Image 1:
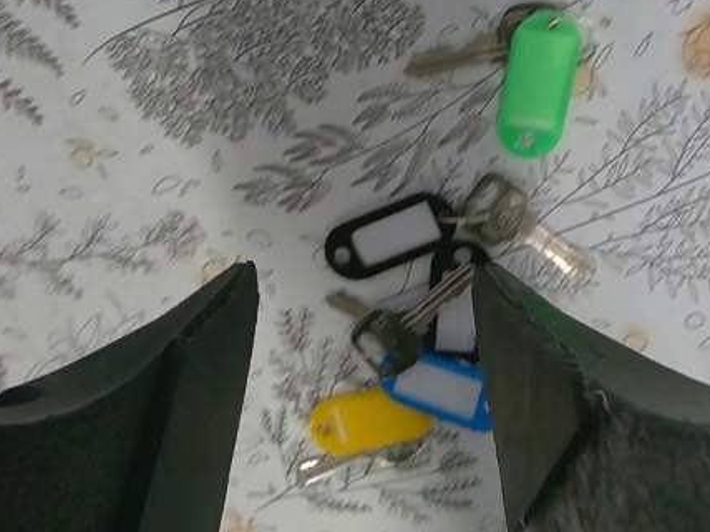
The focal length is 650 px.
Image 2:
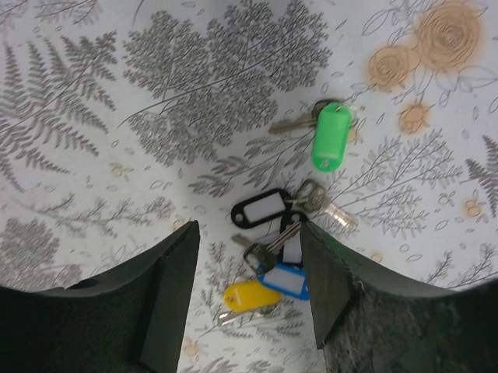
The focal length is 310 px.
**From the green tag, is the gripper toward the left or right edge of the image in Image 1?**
left

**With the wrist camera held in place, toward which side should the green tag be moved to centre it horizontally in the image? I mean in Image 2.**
left

